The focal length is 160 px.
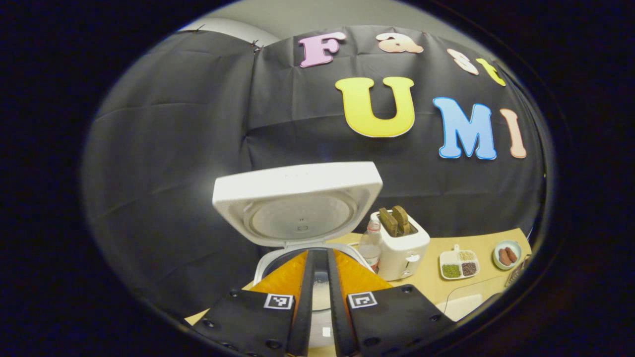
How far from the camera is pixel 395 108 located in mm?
550

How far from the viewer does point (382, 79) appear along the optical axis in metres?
0.530

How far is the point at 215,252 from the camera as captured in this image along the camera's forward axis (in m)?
0.603

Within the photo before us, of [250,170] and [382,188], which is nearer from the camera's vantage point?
[382,188]

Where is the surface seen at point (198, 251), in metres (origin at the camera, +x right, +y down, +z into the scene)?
(-0.565, 0.373, 0.514)

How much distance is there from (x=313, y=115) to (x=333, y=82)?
22.5cm

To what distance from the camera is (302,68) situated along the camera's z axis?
25.68 inches

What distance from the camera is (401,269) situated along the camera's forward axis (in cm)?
33.3

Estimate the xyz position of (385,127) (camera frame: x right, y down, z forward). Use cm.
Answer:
(28.0, -25.4, 58.2)

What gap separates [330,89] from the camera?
631mm

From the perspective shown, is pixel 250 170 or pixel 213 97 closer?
pixel 213 97

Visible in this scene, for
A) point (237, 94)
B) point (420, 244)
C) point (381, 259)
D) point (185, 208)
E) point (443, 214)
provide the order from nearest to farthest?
point (420, 244) → point (381, 259) → point (185, 208) → point (443, 214) → point (237, 94)

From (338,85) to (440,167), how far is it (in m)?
0.628

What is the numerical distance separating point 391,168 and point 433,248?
436 mm

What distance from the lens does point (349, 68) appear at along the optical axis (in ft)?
1.881

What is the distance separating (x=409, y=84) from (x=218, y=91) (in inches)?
37.05

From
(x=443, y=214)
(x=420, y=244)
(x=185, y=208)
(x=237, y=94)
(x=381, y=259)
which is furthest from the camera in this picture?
(x=237, y=94)

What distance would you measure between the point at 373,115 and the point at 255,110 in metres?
0.638

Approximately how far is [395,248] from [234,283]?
0.909m

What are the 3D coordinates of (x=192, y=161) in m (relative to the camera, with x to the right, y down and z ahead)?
(-0.555, -0.098, 0.531)

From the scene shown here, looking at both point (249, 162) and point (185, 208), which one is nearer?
point (185, 208)

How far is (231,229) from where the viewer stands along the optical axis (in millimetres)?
720

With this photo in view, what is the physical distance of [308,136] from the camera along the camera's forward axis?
711 millimetres
